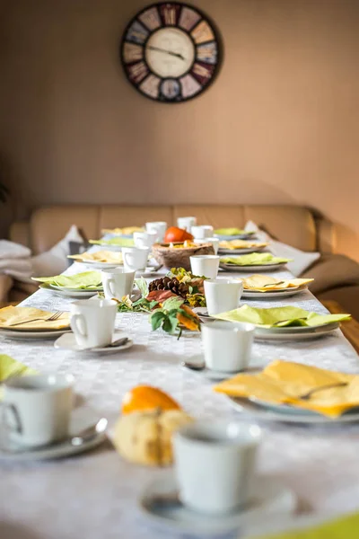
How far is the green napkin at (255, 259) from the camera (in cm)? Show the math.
Opposite edges: (220, 262), (289, 259)
Real size ≈ 22.0 cm
Apparent size = √((289 − 220)² + (262 − 259)²) = 69 px
Focal length ≈ 740 px
Distance from the camera = focal length × real size ÷ apparent size = 740 × 22.0 ÷ 69 = 235.9 cm
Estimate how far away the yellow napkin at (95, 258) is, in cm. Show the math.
Opposite edges: (68, 255), (122, 259)
Real size ≈ 17.9 cm
Apparent size = √((122 − 68)² + (259 − 255)²) = 54 px
Distance from the camera = focal length × real size ÷ apparent size = 740 × 17.9 ÷ 54 = 245.3 cm
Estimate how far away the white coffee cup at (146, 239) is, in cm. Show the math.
Opposite edges: (133, 239), (156, 239)
Real size ≈ 8.5 cm
Apparent size = 156 − 133 = 23 px
Distance from the camera = focal length × real size ÷ apparent size = 740 × 8.5 ÷ 23 = 273.5 cm
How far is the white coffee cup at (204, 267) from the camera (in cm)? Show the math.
Opposite edges: (190, 267), (219, 267)
Real size ≈ 7.2 cm
Apparent size = 219 − 190 = 29 px
Distance from the camera = focal length × real size ÷ apparent size = 740 × 7.2 ÷ 29 = 183.7 cm
